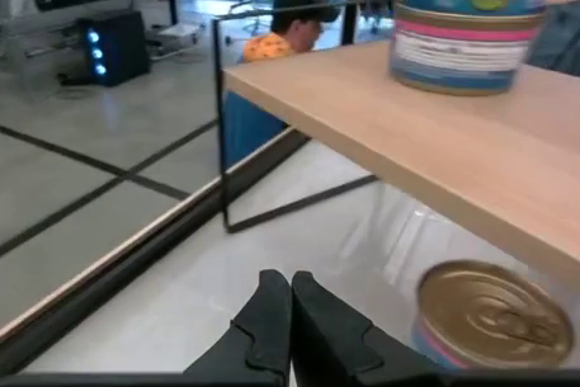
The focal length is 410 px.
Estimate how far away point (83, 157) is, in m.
2.110
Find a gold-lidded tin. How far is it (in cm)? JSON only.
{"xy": [495, 325], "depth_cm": 23.6}
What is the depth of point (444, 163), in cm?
17.3
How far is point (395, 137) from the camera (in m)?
0.193
